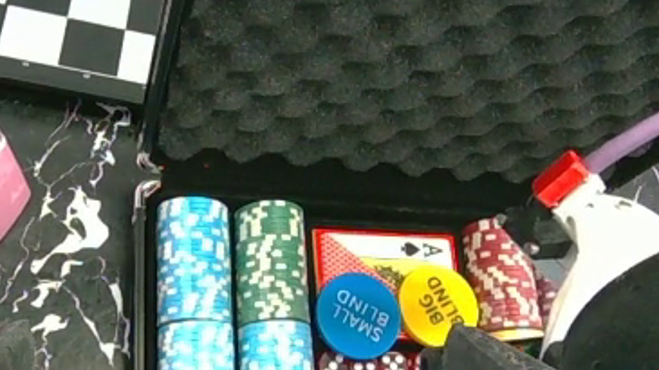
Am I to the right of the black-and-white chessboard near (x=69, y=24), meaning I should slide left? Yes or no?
yes
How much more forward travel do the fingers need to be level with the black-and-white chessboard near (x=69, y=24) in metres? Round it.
0.30
